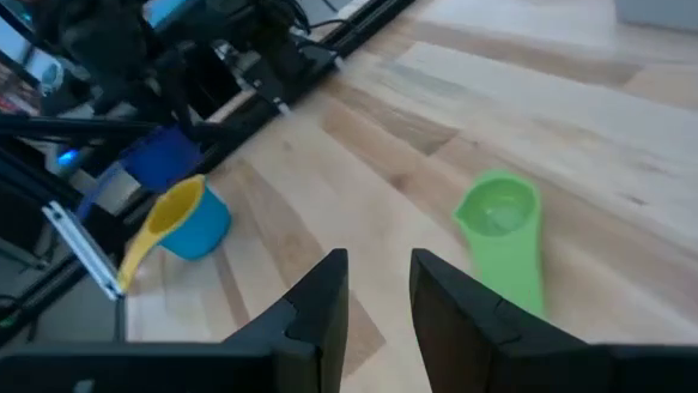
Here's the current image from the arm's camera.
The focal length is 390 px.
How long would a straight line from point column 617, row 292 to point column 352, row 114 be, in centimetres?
The distance from point column 617, row 292 to point column 352, row 114 is 33.8 centimetres.
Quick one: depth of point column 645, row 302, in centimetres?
Measured from the camera, point column 645, row 302 is 20.9 centimetres away.
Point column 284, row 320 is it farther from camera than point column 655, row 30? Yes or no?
no
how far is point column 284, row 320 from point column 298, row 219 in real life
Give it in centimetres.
Point column 298, row 219 and point column 284, row 320 are 33.9 centimetres apart.
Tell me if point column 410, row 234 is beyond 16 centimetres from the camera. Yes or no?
yes
